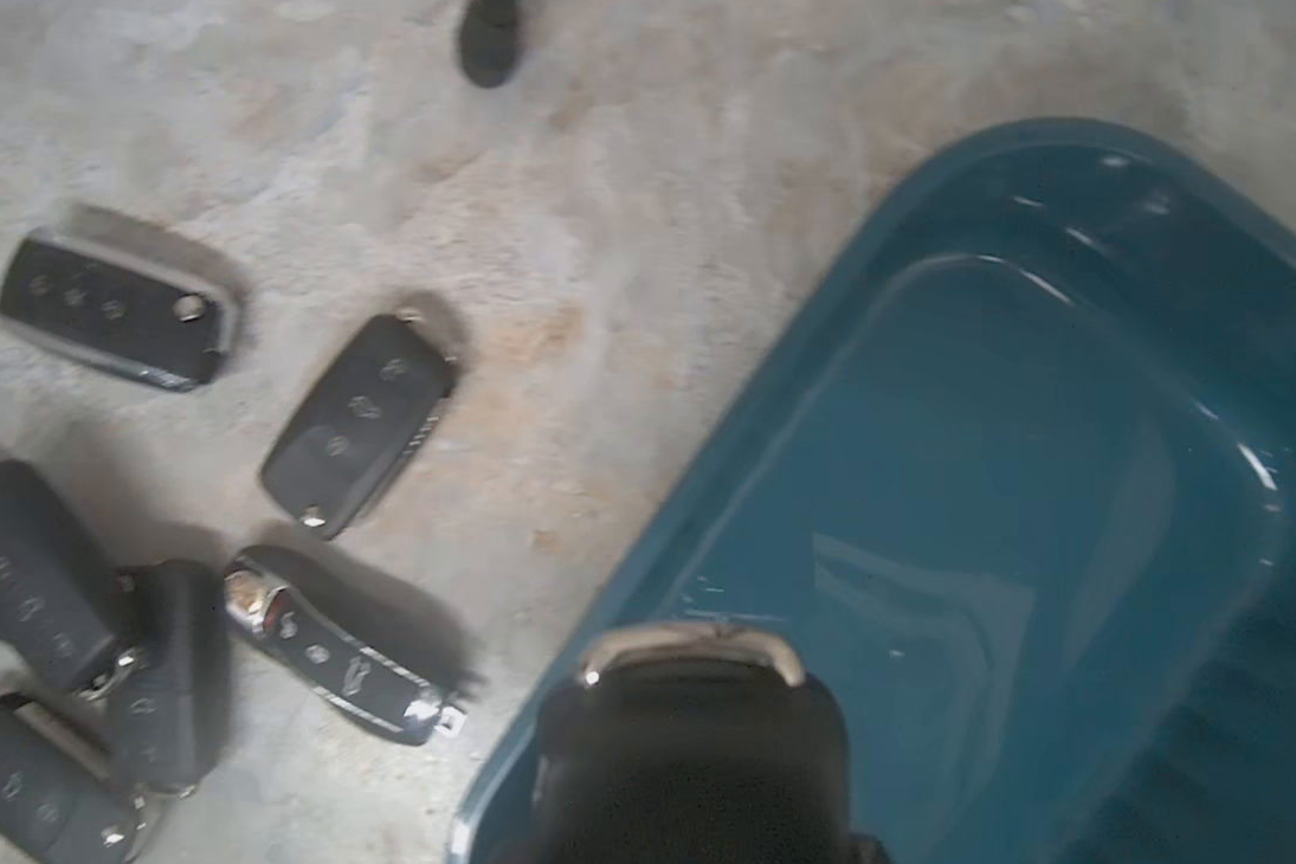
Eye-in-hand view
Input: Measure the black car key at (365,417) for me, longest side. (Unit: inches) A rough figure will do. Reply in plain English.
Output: The span of the black car key at (365,417) along its longest direction is 3 in.
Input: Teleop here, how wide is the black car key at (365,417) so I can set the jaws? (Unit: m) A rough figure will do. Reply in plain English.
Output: The black car key at (365,417) has a width of 0.03 m.
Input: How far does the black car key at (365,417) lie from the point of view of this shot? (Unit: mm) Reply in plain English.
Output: The depth of the black car key at (365,417) is 245 mm.
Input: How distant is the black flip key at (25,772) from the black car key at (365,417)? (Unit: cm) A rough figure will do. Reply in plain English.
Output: The distance of the black car key at (365,417) from the black flip key at (25,772) is about 16 cm.
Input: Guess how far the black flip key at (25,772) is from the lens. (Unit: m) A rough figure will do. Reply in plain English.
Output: The distance from the camera to the black flip key at (25,772) is 0.26 m.
